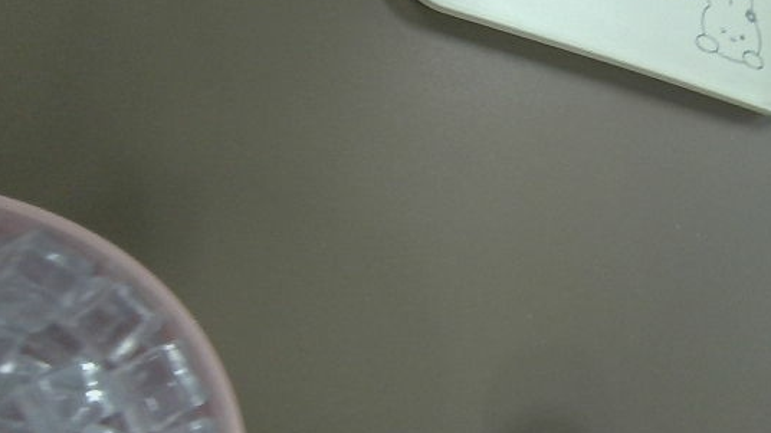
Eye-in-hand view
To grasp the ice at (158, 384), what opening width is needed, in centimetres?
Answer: Approximately 2.4 centimetres.
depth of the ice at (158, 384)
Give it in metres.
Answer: Maybe 0.214 metres.
